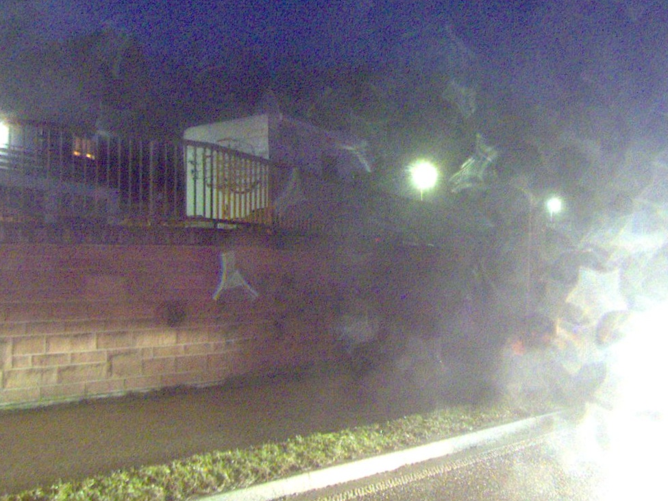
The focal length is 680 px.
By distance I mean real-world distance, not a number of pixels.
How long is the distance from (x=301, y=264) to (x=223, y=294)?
6.87 feet

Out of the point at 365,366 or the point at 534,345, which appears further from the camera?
the point at 534,345

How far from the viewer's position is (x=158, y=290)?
7368 millimetres

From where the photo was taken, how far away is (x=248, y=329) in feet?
27.7

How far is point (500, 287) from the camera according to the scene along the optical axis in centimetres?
2046

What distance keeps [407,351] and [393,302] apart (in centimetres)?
115

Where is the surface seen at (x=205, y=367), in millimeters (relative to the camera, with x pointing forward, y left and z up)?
(7750, 1496, -1298)

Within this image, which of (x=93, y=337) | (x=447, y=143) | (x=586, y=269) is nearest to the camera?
(x=93, y=337)

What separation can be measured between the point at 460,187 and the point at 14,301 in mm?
56935

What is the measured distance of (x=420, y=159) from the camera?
2635 inches

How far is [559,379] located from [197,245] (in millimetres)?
4778

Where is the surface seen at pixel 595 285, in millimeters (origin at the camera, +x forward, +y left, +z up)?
(37525, -13802, -1807)

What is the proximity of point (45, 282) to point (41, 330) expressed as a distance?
1.47 ft

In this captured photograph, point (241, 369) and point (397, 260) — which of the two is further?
point (397, 260)

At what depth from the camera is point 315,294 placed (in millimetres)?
10089

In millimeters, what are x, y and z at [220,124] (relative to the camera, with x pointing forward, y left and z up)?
(14137, 2373, 2545)

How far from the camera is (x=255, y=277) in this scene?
28.5 ft

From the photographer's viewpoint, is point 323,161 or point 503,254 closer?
point 323,161

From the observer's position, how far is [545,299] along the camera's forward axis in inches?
1042

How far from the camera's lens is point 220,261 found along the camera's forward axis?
7.97 meters

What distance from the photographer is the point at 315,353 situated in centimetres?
1002

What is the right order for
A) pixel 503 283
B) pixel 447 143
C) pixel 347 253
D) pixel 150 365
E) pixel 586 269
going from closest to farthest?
pixel 150 365, pixel 347 253, pixel 503 283, pixel 586 269, pixel 447 143

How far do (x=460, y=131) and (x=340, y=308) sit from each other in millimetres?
58890
